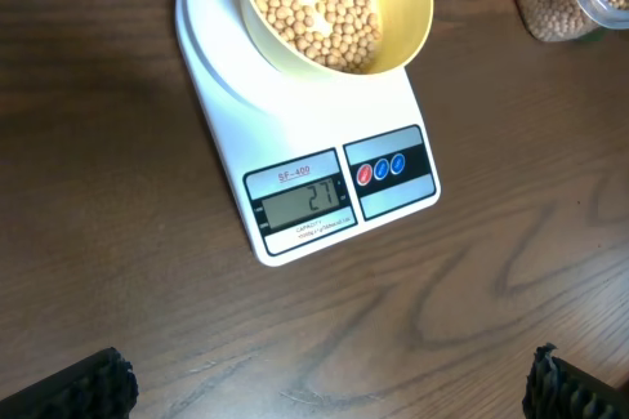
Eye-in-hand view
**Is the arm lined up on the display, give or take 20mm?**
Nope.

**To grab the bowl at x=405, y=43, do I steer left or right?**
Right.

**From where this photo was taken, how far away is the white kitchen scale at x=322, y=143, in mm? A rough figure will do.**
Roughly 282mm.

**Using the camera on the wrist, should the hand be nudged up or down to point right at the bowl?**
Up.

